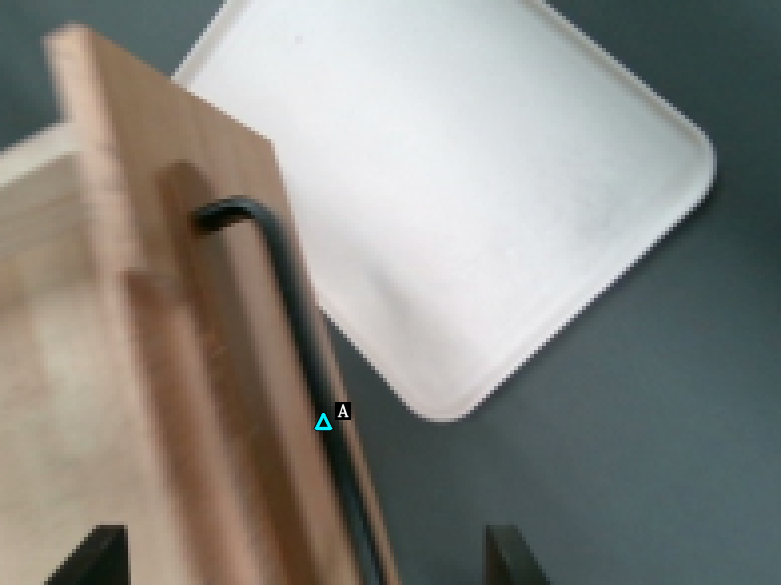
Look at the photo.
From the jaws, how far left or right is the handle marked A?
Something like 0.5 cm right.
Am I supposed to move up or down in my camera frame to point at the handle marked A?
Move the hand up.
